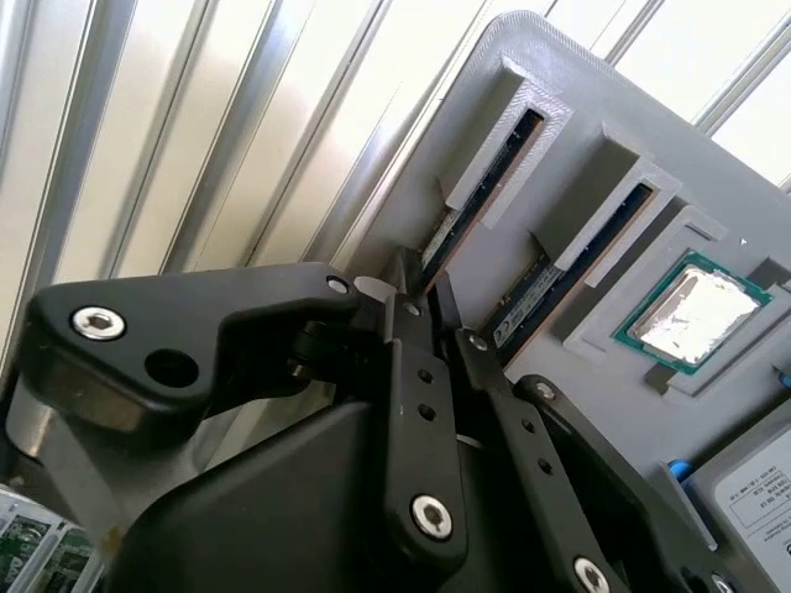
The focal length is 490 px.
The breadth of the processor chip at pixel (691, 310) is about 3cm.
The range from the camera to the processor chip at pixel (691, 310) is 16cm.
